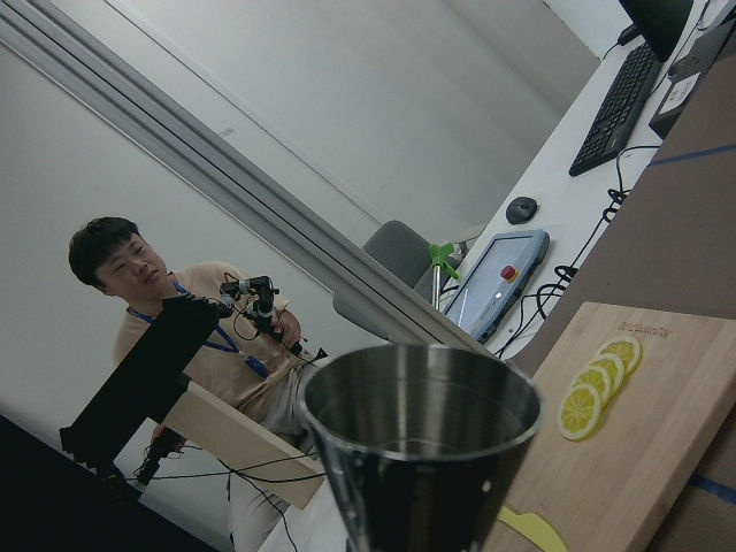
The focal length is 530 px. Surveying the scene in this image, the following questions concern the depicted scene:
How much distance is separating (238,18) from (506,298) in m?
2.147

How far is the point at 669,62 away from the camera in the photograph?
3.798ft

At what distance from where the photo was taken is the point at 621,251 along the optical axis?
2.319 feet

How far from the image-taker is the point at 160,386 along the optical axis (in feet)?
3.936

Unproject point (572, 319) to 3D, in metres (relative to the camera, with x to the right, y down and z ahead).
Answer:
(0.255, 0.050, 0.670)

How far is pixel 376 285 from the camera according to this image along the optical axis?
26.04 inches

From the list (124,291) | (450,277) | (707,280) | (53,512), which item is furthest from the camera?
(53,512)

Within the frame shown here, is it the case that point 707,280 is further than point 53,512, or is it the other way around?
point 53,512

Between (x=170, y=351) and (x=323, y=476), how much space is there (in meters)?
0.469

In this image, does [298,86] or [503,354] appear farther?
[298,86]

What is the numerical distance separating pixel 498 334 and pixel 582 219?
28.7 cm

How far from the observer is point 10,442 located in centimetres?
217.9

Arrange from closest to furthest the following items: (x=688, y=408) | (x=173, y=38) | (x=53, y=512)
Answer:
(x=688, y=408)
(x=53, y=512)
(x=173, y=38)

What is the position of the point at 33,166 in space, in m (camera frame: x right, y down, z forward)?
(-1.442, -0.487, 2.297)

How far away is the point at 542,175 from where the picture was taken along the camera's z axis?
4.577ft

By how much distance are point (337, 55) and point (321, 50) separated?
8.4 cm

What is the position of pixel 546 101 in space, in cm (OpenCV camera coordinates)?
(87.1, -86.7, 261.5)

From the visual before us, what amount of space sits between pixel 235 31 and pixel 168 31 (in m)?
0.300

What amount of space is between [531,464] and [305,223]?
368 millimetres

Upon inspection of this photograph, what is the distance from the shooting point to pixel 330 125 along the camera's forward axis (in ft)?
8.730

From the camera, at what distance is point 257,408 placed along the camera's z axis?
1.676m

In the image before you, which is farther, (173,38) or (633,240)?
(173,38)

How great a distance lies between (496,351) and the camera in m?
1.017
